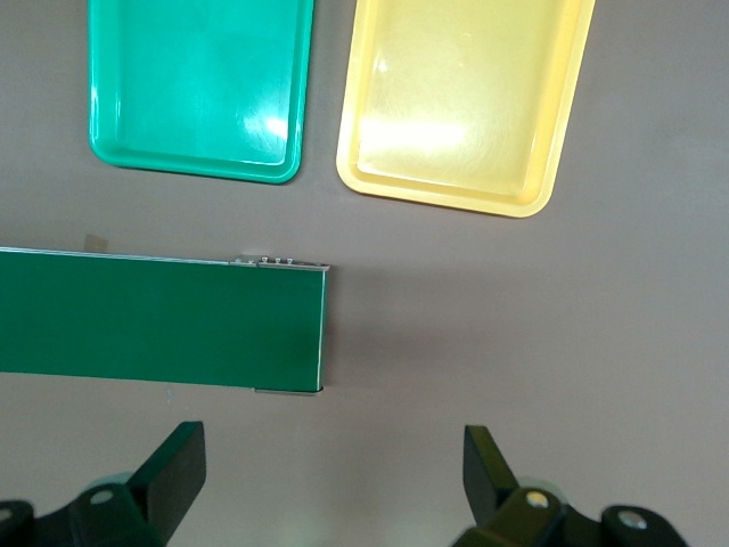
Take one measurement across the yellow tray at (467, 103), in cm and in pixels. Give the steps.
Physical span ≈ 26.9 cm
Opposite edges: (347, 80), (569, 111)
Span in the image = √((569 - 347)² + (111 - 80)²) = 224 px
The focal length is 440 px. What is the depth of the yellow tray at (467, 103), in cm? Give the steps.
Distance = focal length × physical span / span in the image = 440 × 26.9 / 224 = 52.8 cm
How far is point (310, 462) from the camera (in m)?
0.627
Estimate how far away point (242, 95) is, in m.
0.535
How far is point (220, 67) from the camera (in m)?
0.529
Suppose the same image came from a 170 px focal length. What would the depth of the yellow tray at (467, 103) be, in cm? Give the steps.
Distance = focal length × physical span / span in the image = 170 × 26.9 / 224 = 20.4 cm
